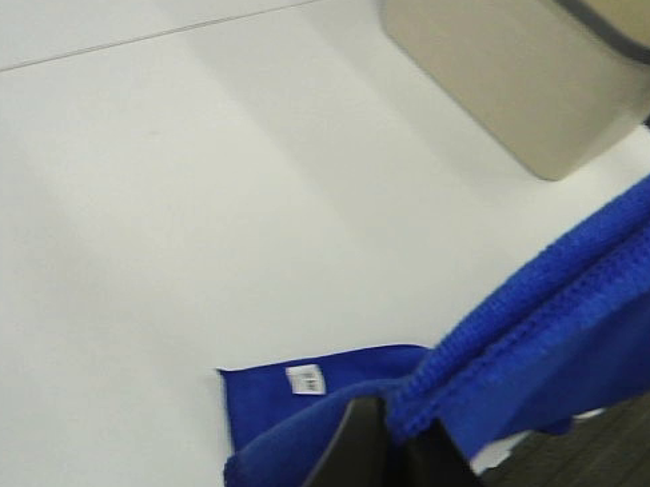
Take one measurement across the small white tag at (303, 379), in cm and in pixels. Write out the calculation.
Actual size ≈ 2.9 cm
Endpoints: (288, 379), (323, 379)
Apparent size = 323 - 288 = 35 px
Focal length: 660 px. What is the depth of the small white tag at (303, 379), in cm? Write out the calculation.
Distance = focal length × actual size / apparent size = 660 × 2.9 / 35 = 54.7 cm
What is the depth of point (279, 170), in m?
0.66
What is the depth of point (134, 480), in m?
0.48
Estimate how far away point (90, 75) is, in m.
0.67
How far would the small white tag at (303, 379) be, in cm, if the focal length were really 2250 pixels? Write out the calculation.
Distance = focal length × actual size / apparent size = 2250 × 2.9 / 35 = 186.4 cm
